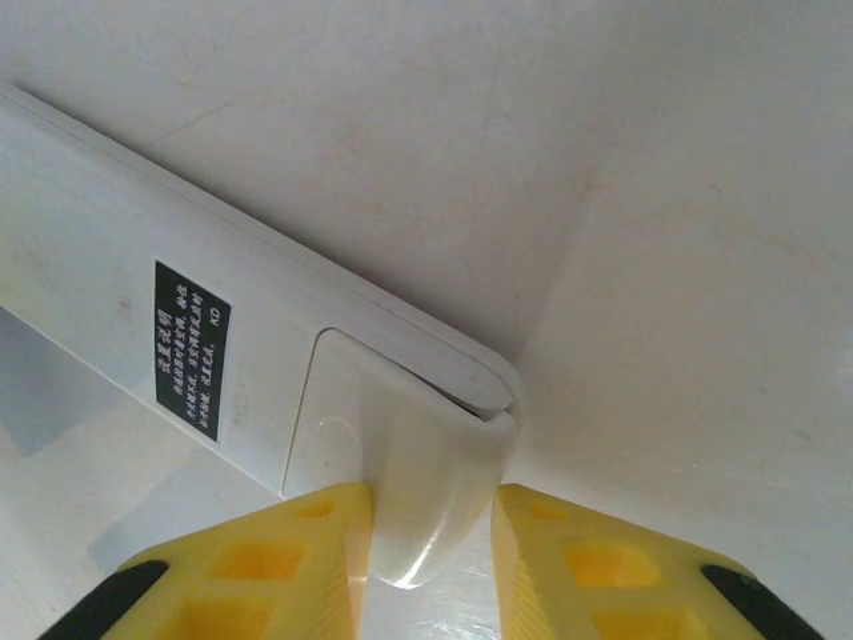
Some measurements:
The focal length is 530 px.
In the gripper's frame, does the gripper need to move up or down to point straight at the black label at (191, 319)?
up
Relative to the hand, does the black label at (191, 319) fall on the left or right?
left
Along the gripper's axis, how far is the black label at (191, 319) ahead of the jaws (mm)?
approx. 13 mm
